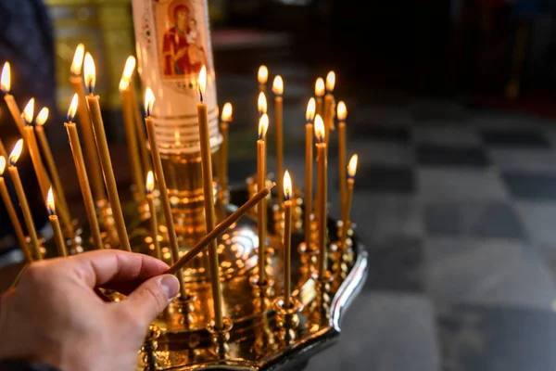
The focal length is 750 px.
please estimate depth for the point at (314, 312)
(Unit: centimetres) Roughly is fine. 61 cm
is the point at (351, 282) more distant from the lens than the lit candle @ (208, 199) yep
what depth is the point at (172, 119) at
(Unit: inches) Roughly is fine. 25 in
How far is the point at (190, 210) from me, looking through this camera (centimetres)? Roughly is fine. 69 cm
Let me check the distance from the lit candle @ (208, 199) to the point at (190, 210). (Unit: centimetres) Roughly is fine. 18 cm
